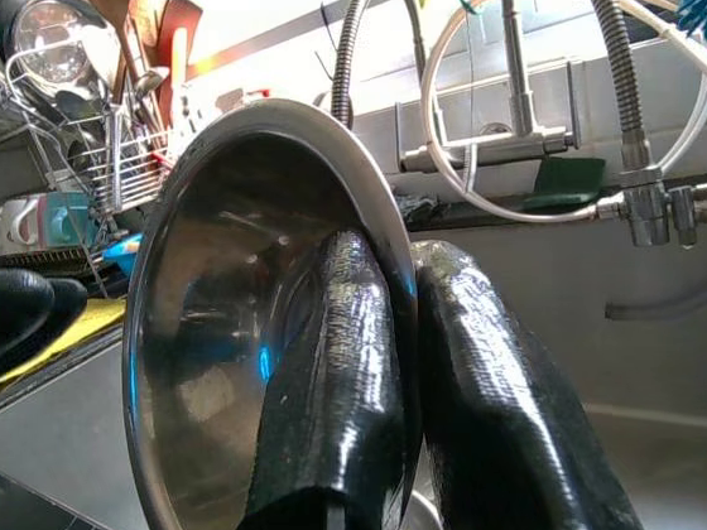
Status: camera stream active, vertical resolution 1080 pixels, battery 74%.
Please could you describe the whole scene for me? Two dark, shiny gripper fingers are at the rim of a round metal vessel in a sink area. Behind them are metal fittings, flexible hoses and a pale looped tube along the wall. On the left, a wire rack holds utensils and other kitchen items, with something yellow below it.
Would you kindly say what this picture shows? The picture shows a robot's or hand-held gripper with two dark, glossy fingers at a shiny metal bowl-like item over a sink.
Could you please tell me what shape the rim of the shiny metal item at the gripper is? Its rim is round, though it looks like an oval from this angle.
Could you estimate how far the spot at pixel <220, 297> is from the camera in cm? 17.3 centimetres
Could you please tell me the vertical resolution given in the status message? 1080 pixels.
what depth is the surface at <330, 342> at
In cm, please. 6.2 centimetres
